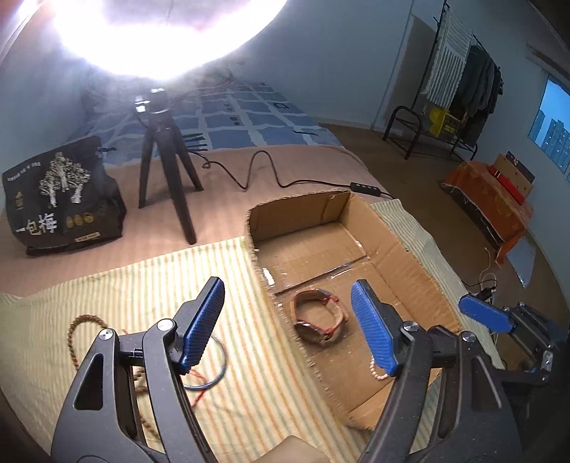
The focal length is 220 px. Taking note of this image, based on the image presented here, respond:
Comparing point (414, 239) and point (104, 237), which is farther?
point (414, 239)

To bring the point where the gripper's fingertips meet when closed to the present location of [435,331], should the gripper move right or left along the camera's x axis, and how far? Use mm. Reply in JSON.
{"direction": "right", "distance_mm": 95}

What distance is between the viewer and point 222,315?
0.214 metres

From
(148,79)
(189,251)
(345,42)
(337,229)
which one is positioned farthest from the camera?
(345,42)

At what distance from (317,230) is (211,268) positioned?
0.157 m

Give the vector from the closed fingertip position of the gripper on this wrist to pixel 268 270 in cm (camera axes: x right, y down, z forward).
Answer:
(-2.0, 1.9, 12.6)

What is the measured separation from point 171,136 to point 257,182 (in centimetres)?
19.3

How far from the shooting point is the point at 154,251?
25.5 cm

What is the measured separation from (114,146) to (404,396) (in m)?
0.679

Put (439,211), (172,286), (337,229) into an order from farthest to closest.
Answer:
(439,211) → (337,229) → (172,286)

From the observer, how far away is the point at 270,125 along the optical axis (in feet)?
2.085

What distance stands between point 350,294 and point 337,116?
1780mm

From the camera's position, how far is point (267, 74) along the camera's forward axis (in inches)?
49.17

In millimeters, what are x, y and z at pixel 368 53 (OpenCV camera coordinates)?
(670, -1374, 1272)

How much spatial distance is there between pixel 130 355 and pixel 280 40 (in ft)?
5.367

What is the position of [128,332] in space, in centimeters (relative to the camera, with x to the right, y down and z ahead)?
(-17.0, 11.6, 17.0)

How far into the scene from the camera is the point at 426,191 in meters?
1.207

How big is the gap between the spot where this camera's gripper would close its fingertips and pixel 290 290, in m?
0.120

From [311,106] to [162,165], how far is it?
1.610 meters

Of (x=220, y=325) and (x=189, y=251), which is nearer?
(x=220, y=325)

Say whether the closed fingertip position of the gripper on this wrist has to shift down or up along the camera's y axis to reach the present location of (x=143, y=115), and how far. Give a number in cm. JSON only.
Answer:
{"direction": "up", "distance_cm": 15.8}

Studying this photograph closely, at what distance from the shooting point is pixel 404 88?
1.567 m

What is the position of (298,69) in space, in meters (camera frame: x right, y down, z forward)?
(0.094, -1.111, 1.283)

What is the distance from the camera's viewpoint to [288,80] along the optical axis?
133.1cm

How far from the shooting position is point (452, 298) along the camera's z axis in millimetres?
271

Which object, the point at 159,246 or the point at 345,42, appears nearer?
the point at 159,246

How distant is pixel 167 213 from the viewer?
305 millimetres
